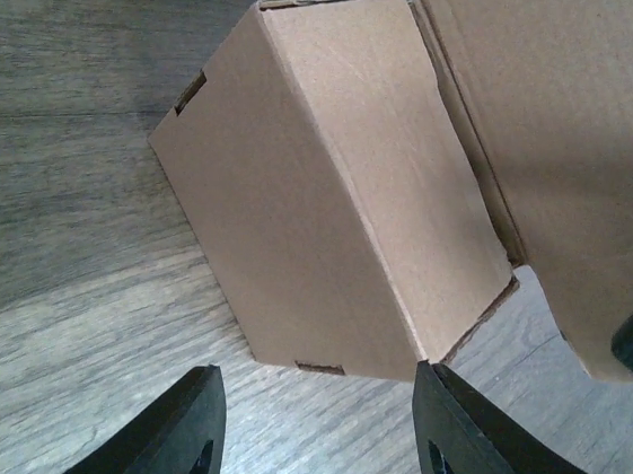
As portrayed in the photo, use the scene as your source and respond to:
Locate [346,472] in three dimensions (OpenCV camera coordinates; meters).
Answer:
(0.015, 0.116, 0.219)

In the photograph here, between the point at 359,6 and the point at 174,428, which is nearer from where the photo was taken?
the point at 174,428

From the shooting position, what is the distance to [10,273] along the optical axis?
15.5cm

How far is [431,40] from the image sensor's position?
0.144 meters

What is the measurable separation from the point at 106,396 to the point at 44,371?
0.024 meters

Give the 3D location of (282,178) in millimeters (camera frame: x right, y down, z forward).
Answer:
(-10, -17, 131)

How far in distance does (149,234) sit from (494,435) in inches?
6.19

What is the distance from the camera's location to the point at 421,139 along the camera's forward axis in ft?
0.447

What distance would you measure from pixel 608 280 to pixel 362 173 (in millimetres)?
90

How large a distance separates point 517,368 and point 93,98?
1.005 ft

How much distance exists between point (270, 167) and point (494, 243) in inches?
3.10

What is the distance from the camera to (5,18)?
16.6 cm

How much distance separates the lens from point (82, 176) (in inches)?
6.82

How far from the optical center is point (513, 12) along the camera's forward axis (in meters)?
0.128

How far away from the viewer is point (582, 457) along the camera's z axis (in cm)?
33.8

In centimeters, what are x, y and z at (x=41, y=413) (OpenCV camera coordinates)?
(-9.6, 6.2, 15.4)

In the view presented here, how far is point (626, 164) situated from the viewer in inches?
4.94

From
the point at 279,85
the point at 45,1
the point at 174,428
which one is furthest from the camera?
the point at 45,1

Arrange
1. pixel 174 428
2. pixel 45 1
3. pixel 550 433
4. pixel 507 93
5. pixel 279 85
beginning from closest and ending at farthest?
pixel 174 428 → pixel 279 85 → pixel 507 93 → pixel 45 1 → pixel 550 433

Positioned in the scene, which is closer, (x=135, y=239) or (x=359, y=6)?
(x=359, y=6)

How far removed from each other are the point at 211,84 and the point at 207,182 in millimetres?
42

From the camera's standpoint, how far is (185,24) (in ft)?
0.685

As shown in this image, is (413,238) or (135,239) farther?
(135,239)
